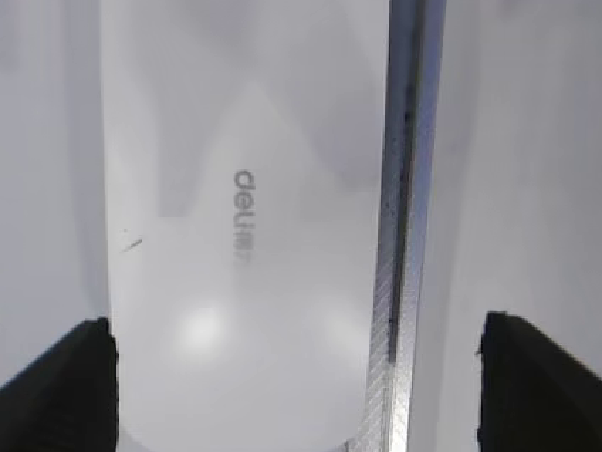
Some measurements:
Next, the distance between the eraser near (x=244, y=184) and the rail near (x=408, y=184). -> ~0.053 m
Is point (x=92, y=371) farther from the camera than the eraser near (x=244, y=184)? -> no
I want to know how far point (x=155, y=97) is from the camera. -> ~0.165 m
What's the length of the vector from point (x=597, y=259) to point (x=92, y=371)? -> ~0.160 m
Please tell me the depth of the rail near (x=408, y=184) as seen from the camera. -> ~0.199 m
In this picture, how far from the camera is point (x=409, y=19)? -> ~0.186 m
